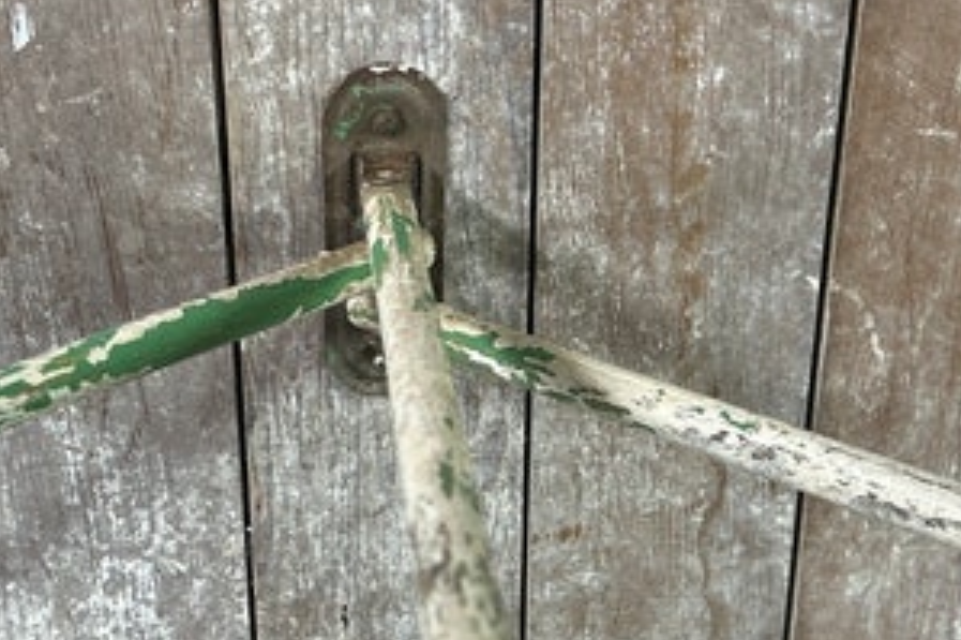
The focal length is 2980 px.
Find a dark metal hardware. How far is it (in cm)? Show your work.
Position in the image: (371, 139)
Edge pixels: (355, 387), (396, 65)
Apparent size = sqrt((396 - 355)^2 + (387 - 65)^2) = 325 px
Actual size: about 11.8 cm
Distance = focal length * actual size / apparent size = 2980 * 11.8 / 325 = 108.2 cm
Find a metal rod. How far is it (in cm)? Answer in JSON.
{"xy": [451, 554], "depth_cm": 85.7}
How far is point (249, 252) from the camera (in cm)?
110.5
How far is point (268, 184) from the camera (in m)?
1.096
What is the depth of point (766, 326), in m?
1.143
